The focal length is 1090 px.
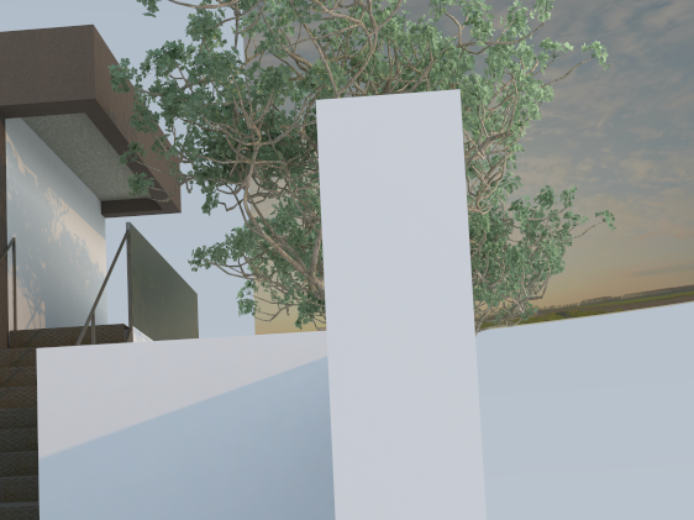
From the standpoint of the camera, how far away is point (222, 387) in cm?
766

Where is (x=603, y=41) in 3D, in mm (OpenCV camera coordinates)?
(4880, -4102, 21610)

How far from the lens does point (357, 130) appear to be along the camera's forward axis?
3765 millimetres

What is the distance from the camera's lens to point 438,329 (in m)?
3.58

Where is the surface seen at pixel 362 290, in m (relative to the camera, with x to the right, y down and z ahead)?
(0.05, 0.10, 3.63)

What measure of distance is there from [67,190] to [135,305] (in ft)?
8.57

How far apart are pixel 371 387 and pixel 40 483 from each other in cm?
476

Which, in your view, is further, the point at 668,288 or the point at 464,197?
the point at 668,288

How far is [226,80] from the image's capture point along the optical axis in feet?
30.0

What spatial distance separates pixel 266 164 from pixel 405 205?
246 inches

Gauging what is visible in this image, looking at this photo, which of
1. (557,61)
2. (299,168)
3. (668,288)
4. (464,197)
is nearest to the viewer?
(464,197)

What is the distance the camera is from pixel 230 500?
7.45 m

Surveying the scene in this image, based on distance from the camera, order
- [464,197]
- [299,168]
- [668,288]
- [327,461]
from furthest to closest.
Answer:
1. [668,288]
2. [299,168]
3. [327,461]
4. [464,197]

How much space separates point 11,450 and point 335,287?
606 centimetres

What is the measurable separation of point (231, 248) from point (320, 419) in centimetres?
424

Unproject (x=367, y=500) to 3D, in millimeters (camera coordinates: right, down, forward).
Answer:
(66, 773, 3451)

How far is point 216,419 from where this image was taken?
761 centimetres

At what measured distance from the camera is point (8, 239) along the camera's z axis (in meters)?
10.7

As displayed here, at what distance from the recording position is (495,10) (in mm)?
22726

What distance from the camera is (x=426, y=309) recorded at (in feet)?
11.8

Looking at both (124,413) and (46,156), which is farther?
(46,156)

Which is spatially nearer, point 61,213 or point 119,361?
point 119,361

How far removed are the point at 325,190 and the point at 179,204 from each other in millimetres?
10548
